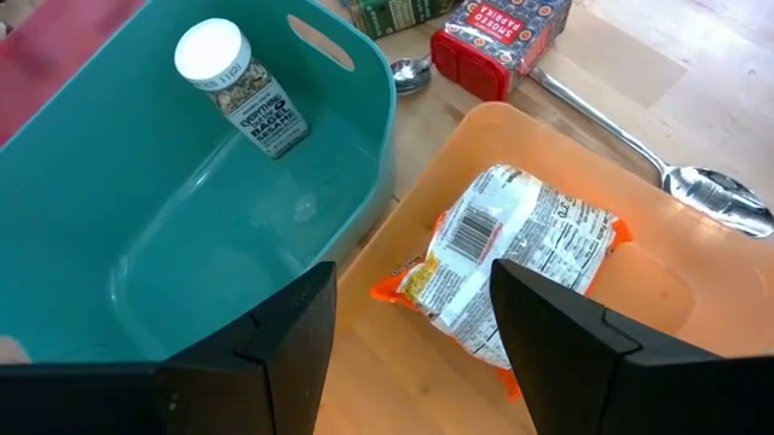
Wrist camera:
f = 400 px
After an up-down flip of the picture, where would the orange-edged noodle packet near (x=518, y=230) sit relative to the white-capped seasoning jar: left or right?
right
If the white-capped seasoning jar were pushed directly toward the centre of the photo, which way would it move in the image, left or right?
right
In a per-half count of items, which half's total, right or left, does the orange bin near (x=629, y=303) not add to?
left
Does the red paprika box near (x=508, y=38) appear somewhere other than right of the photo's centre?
no
